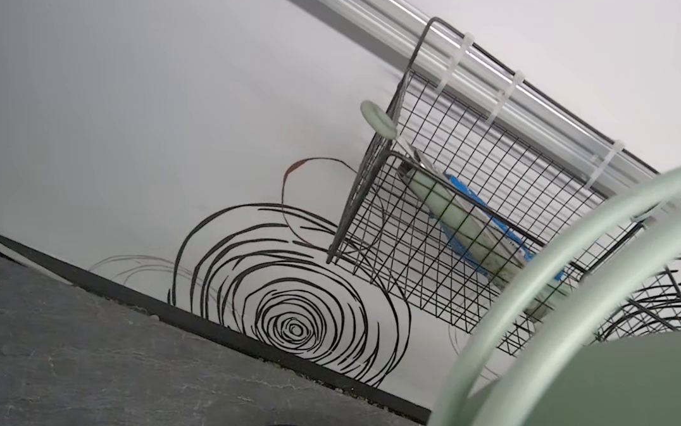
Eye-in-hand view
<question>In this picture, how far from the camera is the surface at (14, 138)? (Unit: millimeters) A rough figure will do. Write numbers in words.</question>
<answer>Five hundred forty-four millimetres.</answer>
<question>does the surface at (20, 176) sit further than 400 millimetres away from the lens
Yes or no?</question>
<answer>Yes.</answer>
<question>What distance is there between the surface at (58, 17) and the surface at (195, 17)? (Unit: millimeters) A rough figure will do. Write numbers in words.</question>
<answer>One hundred twenty-nine millimetres.</answer>
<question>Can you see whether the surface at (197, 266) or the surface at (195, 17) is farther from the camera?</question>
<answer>The surface at (197, 266).</answer>
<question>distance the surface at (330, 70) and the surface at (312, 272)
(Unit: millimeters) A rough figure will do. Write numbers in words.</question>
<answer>Two hundred thirty-five millimetres.</answer>
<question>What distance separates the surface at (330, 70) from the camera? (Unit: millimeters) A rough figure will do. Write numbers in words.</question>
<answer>Four hundred twenty millimetres.</answer>
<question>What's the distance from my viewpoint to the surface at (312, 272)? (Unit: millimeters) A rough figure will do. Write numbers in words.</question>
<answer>Five hundred fifty-one millimetres.</answer>
